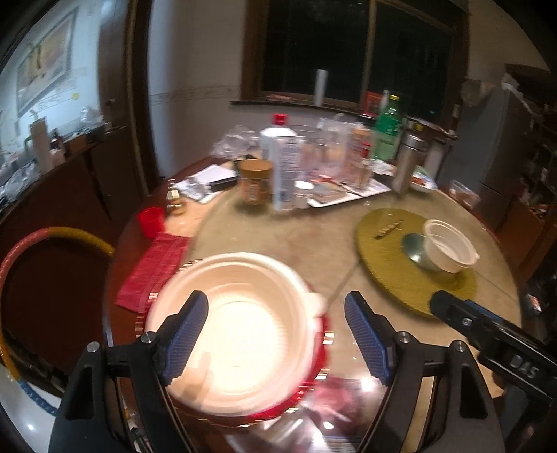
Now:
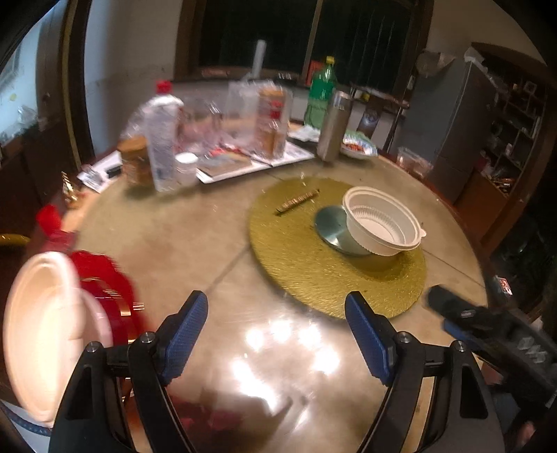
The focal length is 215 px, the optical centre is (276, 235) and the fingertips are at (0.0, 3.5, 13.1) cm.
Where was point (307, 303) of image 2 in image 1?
[407, 306]
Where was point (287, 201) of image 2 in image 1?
[382, 228]
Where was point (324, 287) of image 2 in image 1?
[415, 294]
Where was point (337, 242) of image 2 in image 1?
[419, 261]
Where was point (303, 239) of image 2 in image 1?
[397, 257]
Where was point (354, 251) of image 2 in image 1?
[430, 268]
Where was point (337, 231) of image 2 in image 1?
[418, 253]
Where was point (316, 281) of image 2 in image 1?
[410, 289]
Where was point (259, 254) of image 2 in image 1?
[370, 267]
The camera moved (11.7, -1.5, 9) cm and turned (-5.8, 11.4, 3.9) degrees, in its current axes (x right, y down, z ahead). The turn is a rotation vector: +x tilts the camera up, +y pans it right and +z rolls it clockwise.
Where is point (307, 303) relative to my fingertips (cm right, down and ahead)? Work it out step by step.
In image 1: (407, 306)
Lens distortion: too large to triangulate
Depth by eye ≈ 24.4 cm
Right of the camera ≈ 3.8 cm
Down from the camera ≈ 8.0 cm
Offset = (right, down, depth) − fingertips = (3.8, 8.0, 24.4) − (0.0, 3.5, 13.1) = (3.8, 4.5, 11.3) cm
Would closing now pinch that exact spot? no
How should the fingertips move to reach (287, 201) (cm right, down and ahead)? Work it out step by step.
In image 1: (382, 228)
Lens distortion: too large to triangulate
Depth by eye ≈ 37.4 cm
Right of the camera ≈ 2.0 cm
Down from the camera ≈ -6.1 cm
Offset = (right, down, depth) − fingertips = (2.0, -6.1, 37.4) − (0.0, 3.5, 13.1) = (2.0, -9.6, 24.3) cm
Would closing now pinch that exact spot? no
